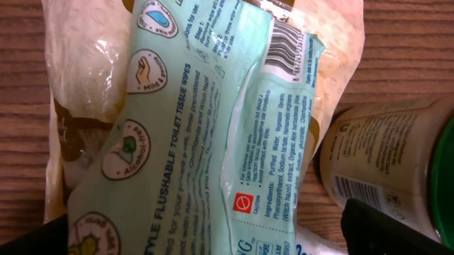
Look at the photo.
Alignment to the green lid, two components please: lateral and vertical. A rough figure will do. 69 millimeters right, 27 millimeters up
